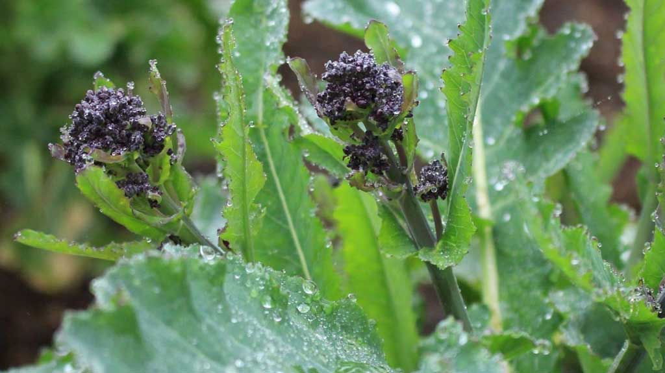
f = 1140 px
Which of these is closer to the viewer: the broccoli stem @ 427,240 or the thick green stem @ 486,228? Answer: The broccoli stem
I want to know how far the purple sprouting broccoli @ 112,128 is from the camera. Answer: 14 in
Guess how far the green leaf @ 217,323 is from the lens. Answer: 12 in
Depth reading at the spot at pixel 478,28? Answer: 14 in
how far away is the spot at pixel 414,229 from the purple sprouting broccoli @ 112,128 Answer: 4 in
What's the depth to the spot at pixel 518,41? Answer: 20 in
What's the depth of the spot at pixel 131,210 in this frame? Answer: 14 in
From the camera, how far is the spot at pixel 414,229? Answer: 14 in
